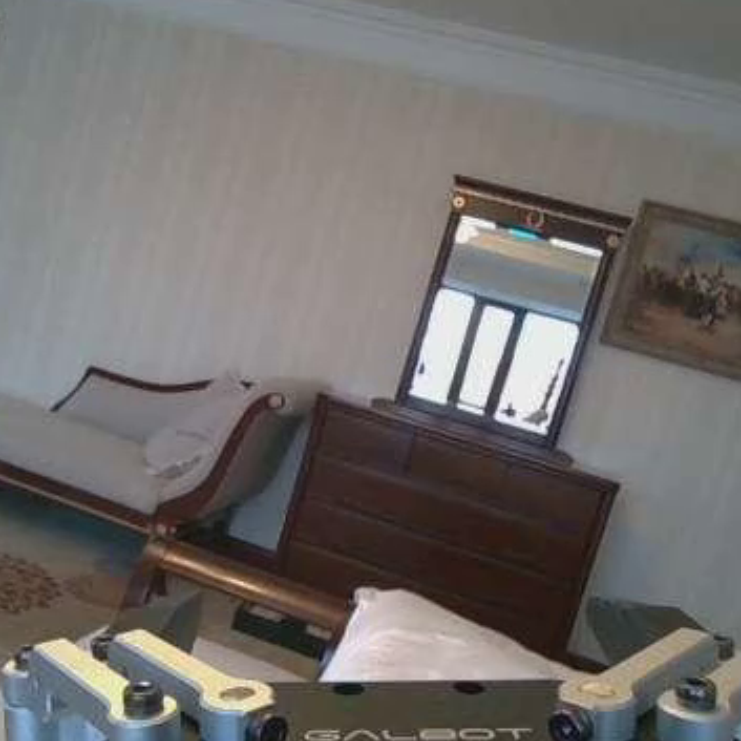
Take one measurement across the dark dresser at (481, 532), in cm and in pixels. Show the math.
Actual size ≈ 112.8 cm
Edges: (299, 483), (591, 562)
Size in pixels = sqrt((591 - 299)^2 + (562 - 483)^2) = 302 px
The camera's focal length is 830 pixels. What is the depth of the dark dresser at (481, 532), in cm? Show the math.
Distance from the camera = focal length * actual size / size in pixels = 830 * 112.8 / 302 = 310.0 cm
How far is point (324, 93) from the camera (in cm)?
362.0
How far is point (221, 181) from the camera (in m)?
3.719
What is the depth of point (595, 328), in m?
3.434
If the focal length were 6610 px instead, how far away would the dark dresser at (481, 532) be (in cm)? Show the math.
Distance from the camera = focal length * actual size / size in pixels = 6610 * 112.8 / 302 = 2468.9 cm
